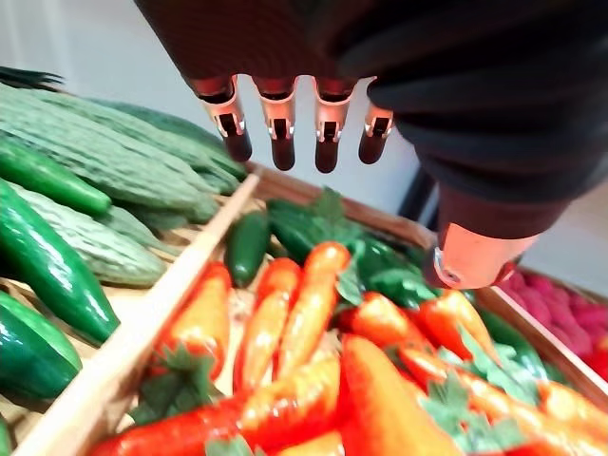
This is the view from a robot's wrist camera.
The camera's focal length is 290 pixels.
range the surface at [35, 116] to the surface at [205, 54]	234 mm
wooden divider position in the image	[143, 332]
